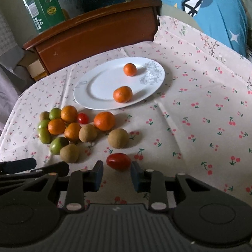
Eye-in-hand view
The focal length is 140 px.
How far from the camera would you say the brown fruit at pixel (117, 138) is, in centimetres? That's 19 cm.
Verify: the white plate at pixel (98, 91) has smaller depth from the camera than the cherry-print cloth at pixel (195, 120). nope
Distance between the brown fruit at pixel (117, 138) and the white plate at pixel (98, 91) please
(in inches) Close to 6 in.
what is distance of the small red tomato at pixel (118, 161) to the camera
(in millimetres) Its depth is about 167 mm.
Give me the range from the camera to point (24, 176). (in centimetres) Approximately 10 cm.
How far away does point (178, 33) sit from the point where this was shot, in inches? Roughly 12 in from the viewpoint.
